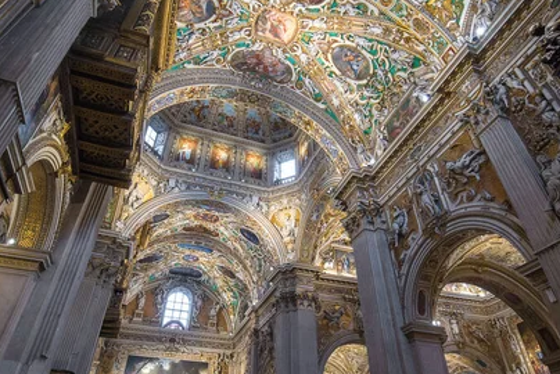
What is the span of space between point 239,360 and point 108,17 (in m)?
19.2

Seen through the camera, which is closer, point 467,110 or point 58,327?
point 58,327

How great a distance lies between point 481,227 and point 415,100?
4050 millimetres

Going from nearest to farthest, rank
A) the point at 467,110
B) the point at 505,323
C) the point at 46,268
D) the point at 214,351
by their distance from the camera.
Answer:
the point at 46,268
the point at 467,110
the point at 505,323
the point at 214,351

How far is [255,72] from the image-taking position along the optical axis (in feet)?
40.0

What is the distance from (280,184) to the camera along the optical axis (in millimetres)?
17648

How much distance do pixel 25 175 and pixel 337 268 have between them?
1391 cm

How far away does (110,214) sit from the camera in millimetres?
12051

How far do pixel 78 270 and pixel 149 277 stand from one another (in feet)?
54.3

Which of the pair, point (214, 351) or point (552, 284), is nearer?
point (552, 284)

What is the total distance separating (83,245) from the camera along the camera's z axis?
7.61 metres

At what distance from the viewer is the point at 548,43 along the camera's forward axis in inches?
134

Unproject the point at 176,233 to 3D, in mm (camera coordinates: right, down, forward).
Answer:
(-5329, 2399, 19347)

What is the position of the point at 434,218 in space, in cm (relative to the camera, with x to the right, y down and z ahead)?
(352, 72, 868)

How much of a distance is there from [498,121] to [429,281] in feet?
13.6

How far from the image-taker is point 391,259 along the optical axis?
991 cm

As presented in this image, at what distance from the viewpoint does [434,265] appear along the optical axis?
9.15 meters

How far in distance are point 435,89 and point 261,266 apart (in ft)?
39.3

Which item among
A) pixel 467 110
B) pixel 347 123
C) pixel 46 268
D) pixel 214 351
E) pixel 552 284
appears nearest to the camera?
pixel 552 284

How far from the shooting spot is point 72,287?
7.16 meters

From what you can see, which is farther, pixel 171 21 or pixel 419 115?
pixel 419 115

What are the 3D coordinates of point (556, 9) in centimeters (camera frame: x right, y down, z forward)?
(458, -295, 640)

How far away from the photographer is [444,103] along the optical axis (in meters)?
8.94
